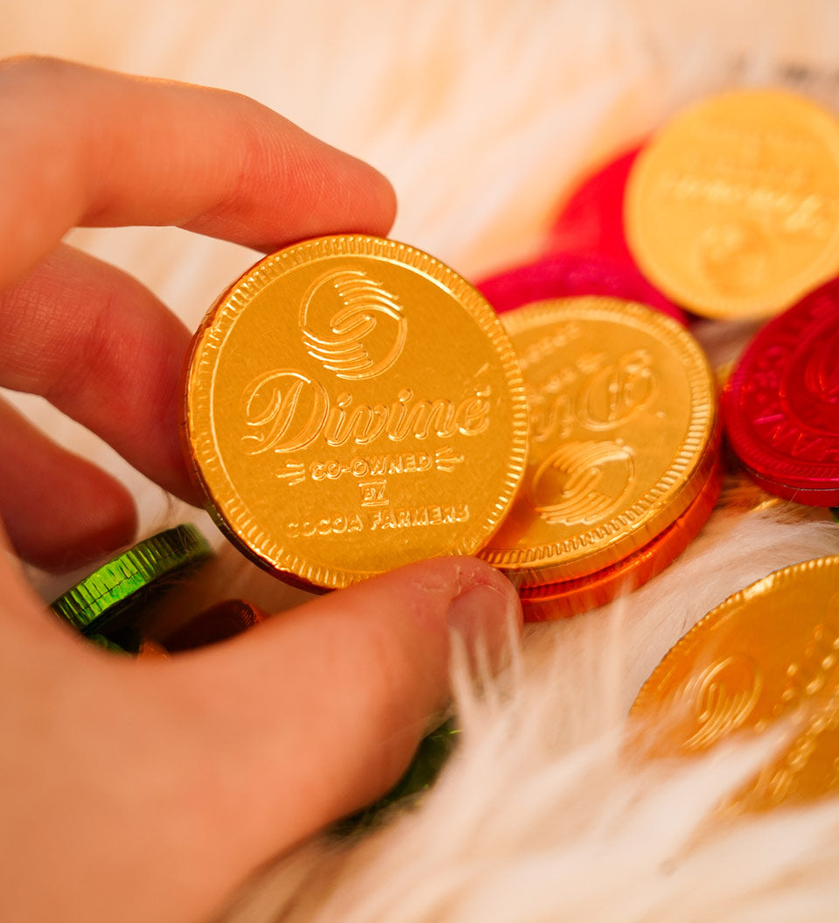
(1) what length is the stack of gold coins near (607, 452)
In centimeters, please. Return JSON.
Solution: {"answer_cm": 3.6}
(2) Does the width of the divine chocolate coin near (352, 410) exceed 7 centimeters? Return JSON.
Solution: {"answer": false}
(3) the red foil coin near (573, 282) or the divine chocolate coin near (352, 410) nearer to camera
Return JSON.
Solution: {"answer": "divine chocolate coin"}
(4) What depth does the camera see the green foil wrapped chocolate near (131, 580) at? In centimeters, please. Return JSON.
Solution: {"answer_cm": 15.6}
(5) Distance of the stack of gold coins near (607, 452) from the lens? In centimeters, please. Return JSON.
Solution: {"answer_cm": 17.5}
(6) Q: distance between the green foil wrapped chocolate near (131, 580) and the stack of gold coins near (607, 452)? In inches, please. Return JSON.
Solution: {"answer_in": 2.2}
